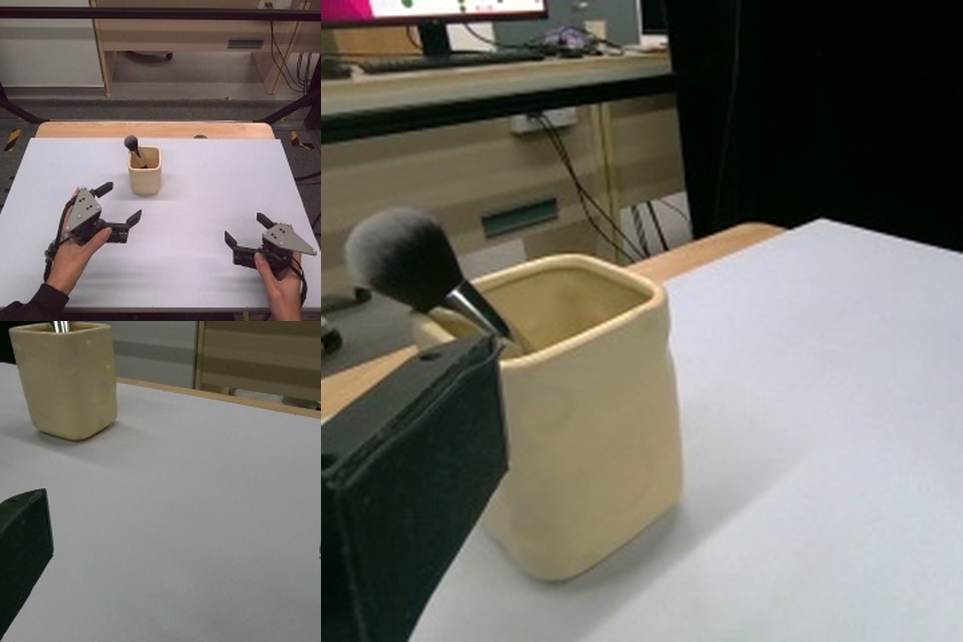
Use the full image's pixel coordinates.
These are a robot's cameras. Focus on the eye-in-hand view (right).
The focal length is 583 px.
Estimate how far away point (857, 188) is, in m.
1.390
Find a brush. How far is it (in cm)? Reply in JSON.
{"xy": [421, 268], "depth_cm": 21.2}
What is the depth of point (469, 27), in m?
1.648
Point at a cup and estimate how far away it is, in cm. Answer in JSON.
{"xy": [571, 413], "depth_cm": 20.2}
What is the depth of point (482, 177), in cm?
141.0
